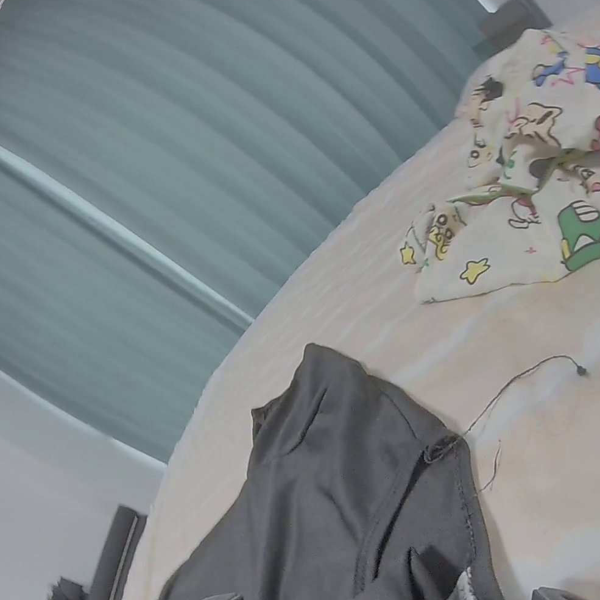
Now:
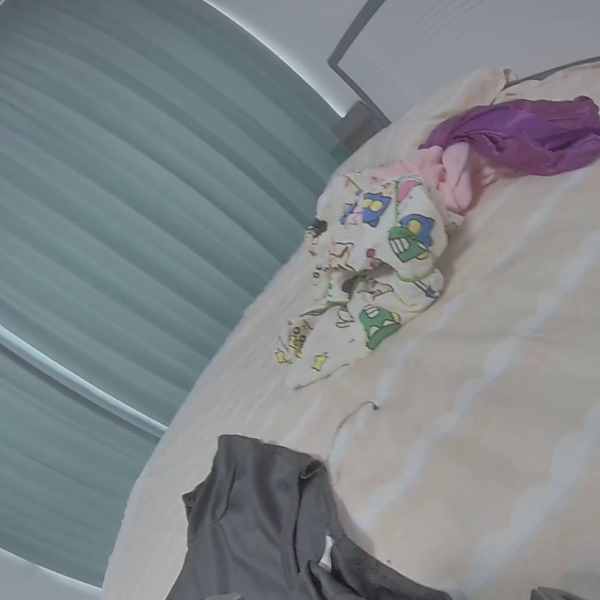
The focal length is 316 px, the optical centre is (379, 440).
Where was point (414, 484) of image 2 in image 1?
out of view
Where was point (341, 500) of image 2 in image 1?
[493, 520]
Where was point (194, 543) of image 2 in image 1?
[255, 472]
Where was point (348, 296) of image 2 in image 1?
[537, 183]
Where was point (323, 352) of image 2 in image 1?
[481, 259]
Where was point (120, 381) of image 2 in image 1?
[214, 269]
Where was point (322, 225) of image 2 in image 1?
[497, 87]
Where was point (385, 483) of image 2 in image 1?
[593, 526]
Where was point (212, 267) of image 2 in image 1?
[325, 158]
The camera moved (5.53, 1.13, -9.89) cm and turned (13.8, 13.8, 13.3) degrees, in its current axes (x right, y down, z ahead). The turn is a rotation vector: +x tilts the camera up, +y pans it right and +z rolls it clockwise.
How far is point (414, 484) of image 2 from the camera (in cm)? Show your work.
In image 1: out of view, so can't triangulate
Estimated depth ≈ 18.8 cm
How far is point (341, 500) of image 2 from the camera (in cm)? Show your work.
In image 1: (493, 520)
Lens distortion: small
Corrected for the turn = (493, 520) rotated by (-13.8, -13.8, -13.3) degrees = (443, 578)
Parallax in x = 443 − 341 = 102 px
Pixels from centre = 443 − 379 = 64 px
Depth = (focal length × move right − pixels from centre × move ahead) / parallax = (316 × 5.53 − 64 × (-9.89)) / 102 = (1747.48 − (-632.96)) / 102 = 2380.44 / 102 = 23.3 cm
